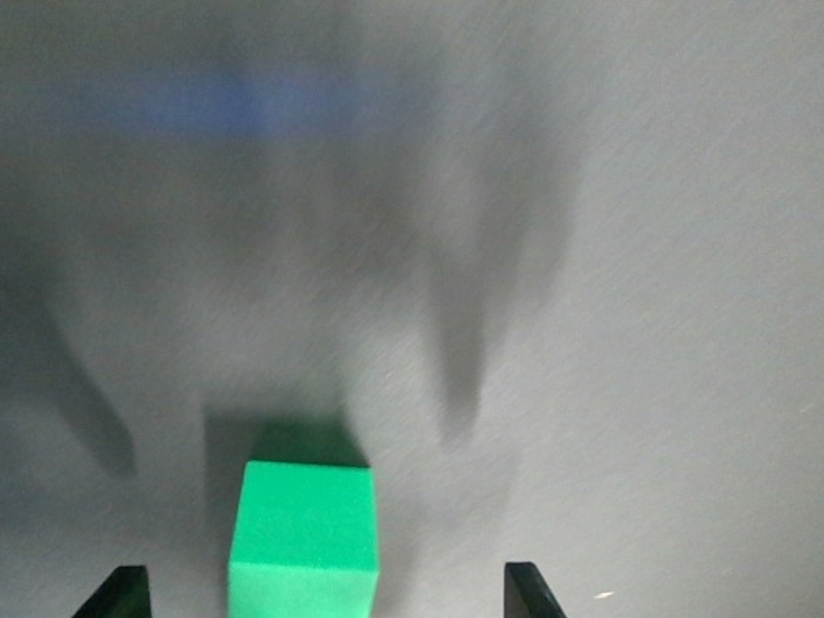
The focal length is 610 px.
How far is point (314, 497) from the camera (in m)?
0.157
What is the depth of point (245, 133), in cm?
11.8
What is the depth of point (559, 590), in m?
0.215
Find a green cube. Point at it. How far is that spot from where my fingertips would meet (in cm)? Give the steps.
Where the fingertips would meet: at (328, 603), depth ≈ 16.4 cm
Green cube: at (305, 554), depth ≈ 13.9 cm
Ahead = object depth − fingertip depth = 13.9 − 16.4 = -2.5 cm
Right of the fingertips ≈ -0.4 cm
Down from the fingertips ≈ -2.1 cm
Distance = √(ahead² + right² + down²) = √((-2.5)² + (-0.4)² + (-2.1)²) = 3.3 cm
